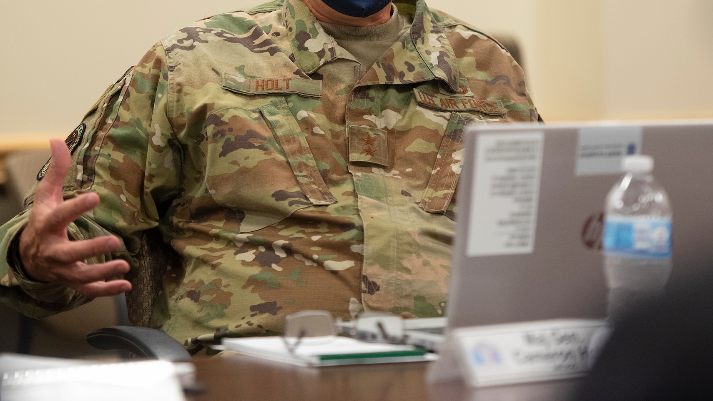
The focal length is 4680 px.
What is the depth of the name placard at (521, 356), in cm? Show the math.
Edge pixels: (453, 346), (610, 332)
Physical size ≈ 17.9 cm
Size in pixels = √((610 − 453)² + (346 − 332)²) = 158 px
Distance from the camera = focal length × physical size / size in pixels = 4680 × 17.9 / 158 = 530.2 cm
